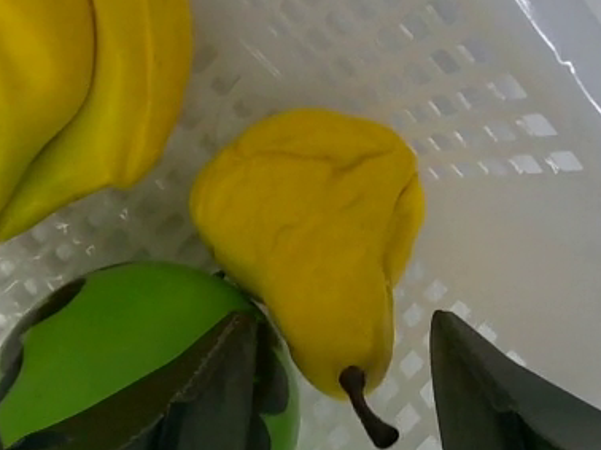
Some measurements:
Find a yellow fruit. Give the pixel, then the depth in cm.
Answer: 310,239, 14.8 cm
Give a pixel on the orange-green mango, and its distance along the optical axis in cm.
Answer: Can't see any orange-green mango
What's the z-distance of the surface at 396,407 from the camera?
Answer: 17.2 cm
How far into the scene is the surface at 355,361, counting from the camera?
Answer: 13.8 cm
